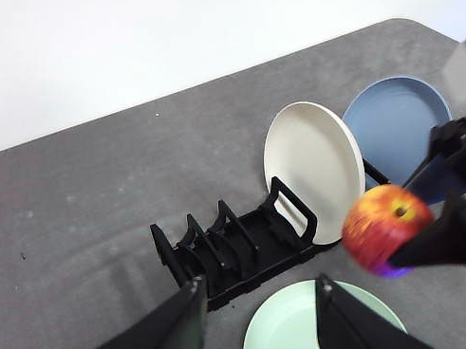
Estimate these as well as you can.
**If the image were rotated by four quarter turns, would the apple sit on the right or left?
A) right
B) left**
A

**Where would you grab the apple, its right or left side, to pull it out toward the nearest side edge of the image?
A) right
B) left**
A

